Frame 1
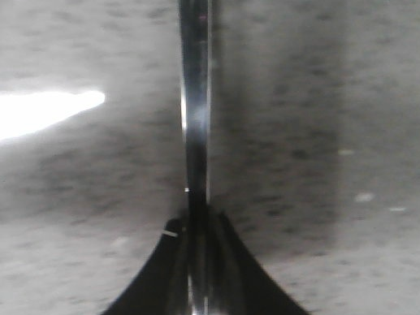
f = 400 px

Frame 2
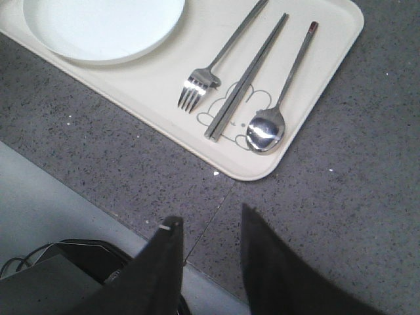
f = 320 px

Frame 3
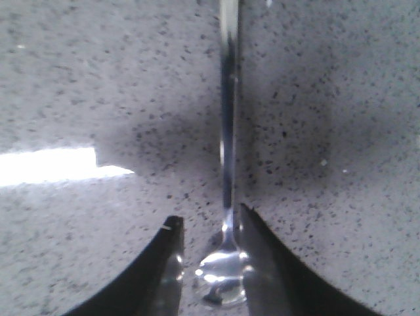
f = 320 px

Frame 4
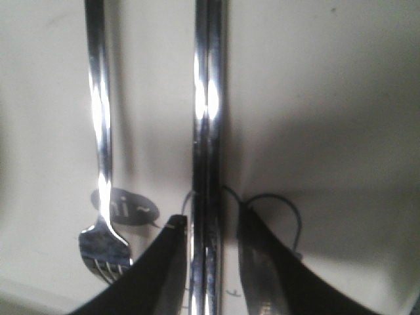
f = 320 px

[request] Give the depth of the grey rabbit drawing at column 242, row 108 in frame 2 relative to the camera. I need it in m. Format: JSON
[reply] {"answer_m": 0.345}
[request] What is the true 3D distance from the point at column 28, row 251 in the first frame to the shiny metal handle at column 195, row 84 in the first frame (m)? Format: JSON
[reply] {"answer_m": 0.072}
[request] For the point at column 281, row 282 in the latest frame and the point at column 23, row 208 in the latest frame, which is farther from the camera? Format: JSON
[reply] {"answer": "point at column 23, row 208 in the latest frame"}
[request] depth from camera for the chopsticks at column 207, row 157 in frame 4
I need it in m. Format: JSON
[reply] {"answer_m": 0.120}
